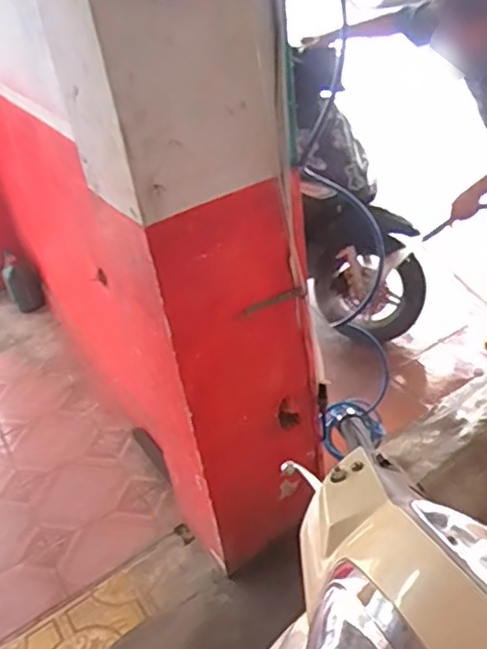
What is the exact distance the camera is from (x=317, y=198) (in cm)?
225.7

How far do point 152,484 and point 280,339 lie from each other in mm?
868

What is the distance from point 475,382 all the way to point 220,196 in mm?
1464

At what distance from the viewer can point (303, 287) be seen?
4.577ft

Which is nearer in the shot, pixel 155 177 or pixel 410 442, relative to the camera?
pixel 155 177

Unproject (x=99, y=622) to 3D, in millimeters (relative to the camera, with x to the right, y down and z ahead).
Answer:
(-371, 768, 1671)

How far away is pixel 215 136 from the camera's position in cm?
115.1

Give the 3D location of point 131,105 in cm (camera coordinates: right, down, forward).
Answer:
(-17.3, -33.9, 100.0)

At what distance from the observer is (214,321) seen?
1332mm

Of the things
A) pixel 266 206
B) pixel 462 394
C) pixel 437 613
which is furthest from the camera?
pixel 462 394

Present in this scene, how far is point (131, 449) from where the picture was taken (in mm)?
2197

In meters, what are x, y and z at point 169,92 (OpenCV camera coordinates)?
(-0.120, -0.375, 1.041)

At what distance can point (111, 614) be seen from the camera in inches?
66.41

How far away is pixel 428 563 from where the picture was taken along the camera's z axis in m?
0.561

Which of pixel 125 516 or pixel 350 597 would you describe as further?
pixel 125 516

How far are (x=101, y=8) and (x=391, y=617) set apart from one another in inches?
33.54

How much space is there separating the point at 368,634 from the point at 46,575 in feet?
4.980

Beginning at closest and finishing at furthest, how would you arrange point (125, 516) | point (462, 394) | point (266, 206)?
1. point (266, 206)
2. point (125, 516)
3. point (462, 394)

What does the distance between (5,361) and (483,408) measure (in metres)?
1.889

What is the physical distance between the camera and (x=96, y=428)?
226.0 centimetres

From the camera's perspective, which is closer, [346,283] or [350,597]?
[350,597]

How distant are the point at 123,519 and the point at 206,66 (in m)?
1.388

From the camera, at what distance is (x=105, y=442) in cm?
222.3
